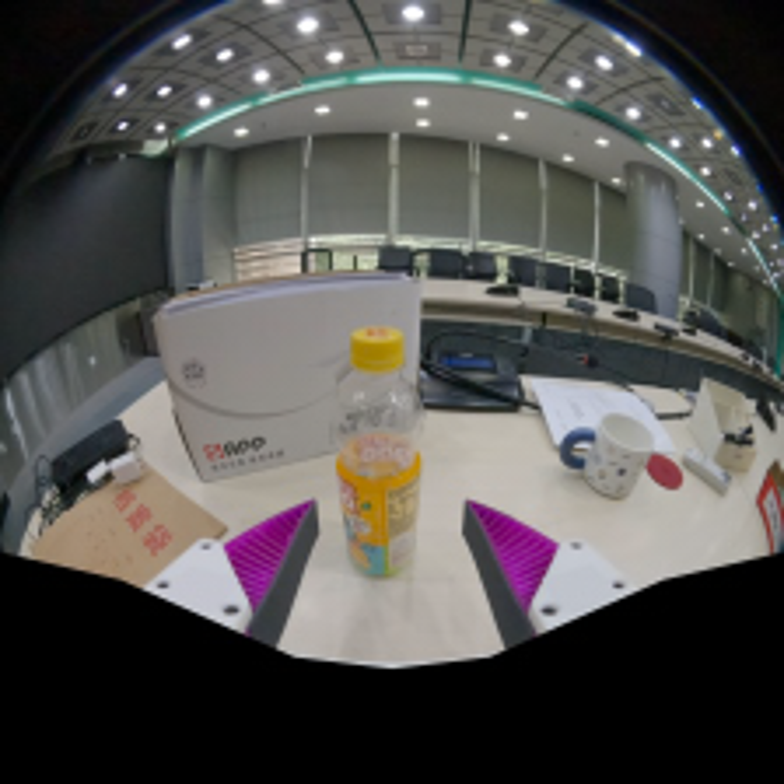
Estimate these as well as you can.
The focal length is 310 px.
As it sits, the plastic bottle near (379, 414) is 21.4 cm tall.
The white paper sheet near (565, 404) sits 49.9 cm from the camera.
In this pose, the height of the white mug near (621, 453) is 8.2 cm.
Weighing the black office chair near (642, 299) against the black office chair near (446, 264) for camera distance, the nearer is the black office chair near (642, 299).
